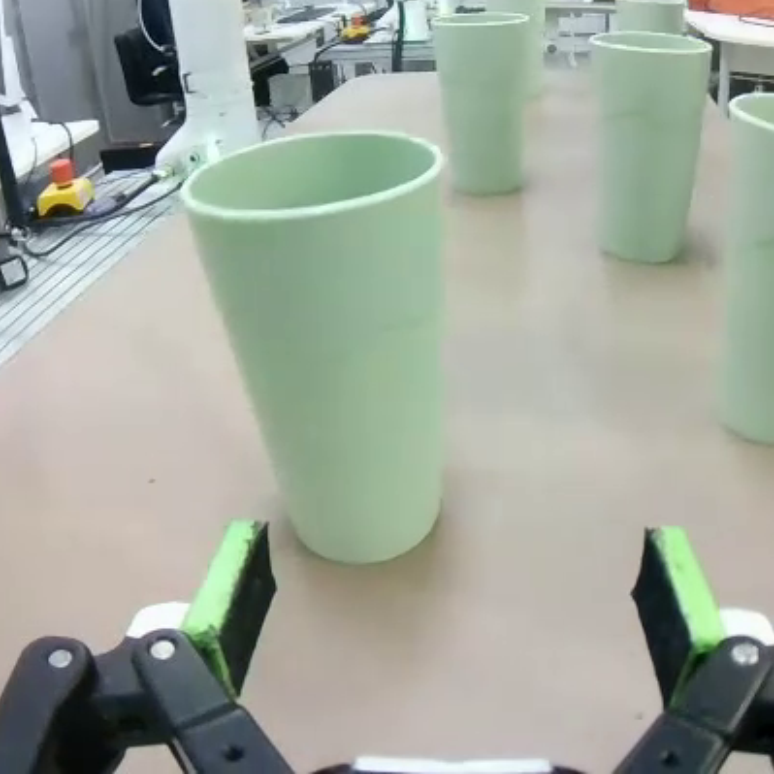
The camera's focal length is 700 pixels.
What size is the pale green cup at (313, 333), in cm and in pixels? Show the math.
True span ≈ 17.3 cm
Opposite edges: (311, 136), (317, 551)
Span in pixels = √((317 − 311)² + (551 − 136)²) = 415 px
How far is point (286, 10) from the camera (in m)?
3.18
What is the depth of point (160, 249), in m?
0.60
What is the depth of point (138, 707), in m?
0.09
